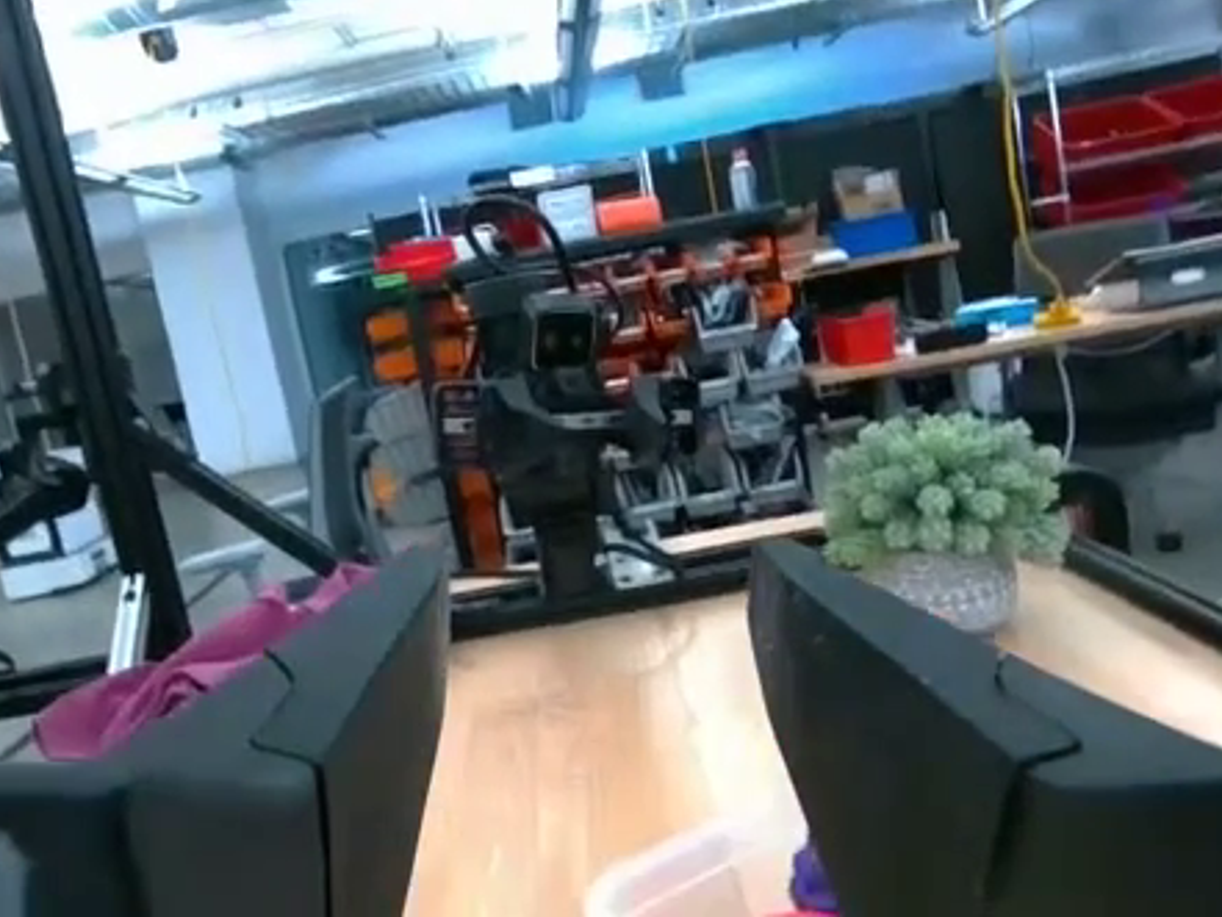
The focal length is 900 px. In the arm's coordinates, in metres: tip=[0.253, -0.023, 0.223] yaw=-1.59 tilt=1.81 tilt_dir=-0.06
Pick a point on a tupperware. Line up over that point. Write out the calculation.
Tupperware: at (699, 874)
Spot straight below the gripper: below the picture
Gap right in the picture ≈ 0.027 m
Gap up in the picture ≈ 0.222 m
Picture right, in the arm's axes = (cos(yaw), sin(yaw)) = (cos(-1.59), sin(-1.59)) = (-0.019, -1.000)
Picture up, in the arm's axes = (-sin(yaw), cos(yaw)) = (1.000, -0.019)
Move = gap right × picture right + gap up × picture up = 0.027 × (-0.019, -1.000) + 0.222 × (1.000, -0.019) = (0.221, -0.031) m
Goal = tip + move = (0.253, -0.023) + (0.221, -0.031) = (0.474, -0.054) m
Length of the move = √(0.221² + (-0.031)²) = 0.223 m
Already lined up (within 0.02 m)? 0.223 ≥ 0.02, so no
